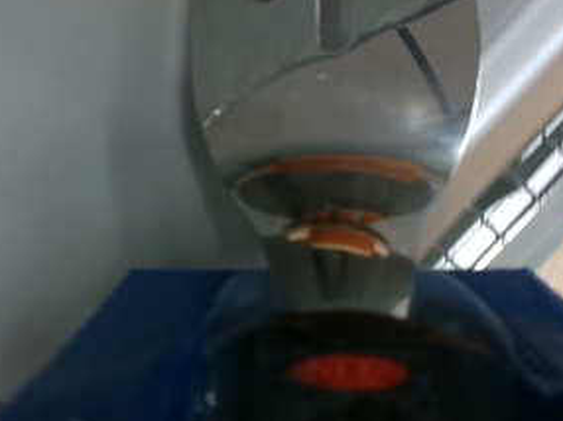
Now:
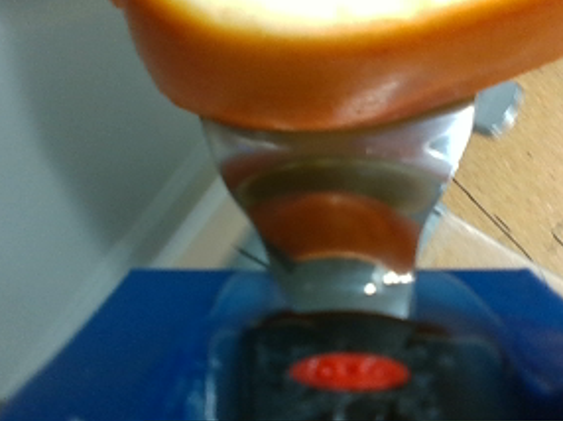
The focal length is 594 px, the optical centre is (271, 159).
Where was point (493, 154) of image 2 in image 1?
out of view
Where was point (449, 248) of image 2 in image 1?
out of view
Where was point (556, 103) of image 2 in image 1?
out of view
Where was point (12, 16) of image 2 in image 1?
out of view
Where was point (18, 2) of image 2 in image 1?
out of view
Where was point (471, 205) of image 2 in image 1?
out of view
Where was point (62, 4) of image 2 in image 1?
out of view
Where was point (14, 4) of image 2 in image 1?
out of view
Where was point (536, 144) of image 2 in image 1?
out of view
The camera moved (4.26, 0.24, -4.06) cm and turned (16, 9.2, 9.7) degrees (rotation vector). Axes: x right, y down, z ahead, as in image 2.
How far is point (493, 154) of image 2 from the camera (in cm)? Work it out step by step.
Same point in image 1: out of view, so can't triangulate
Estimated depth ≈ 43.1 cm
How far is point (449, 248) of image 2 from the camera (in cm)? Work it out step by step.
Same point in image 1: out of view, so can't triangulate
Estimated depth ≈ 39.8 cm
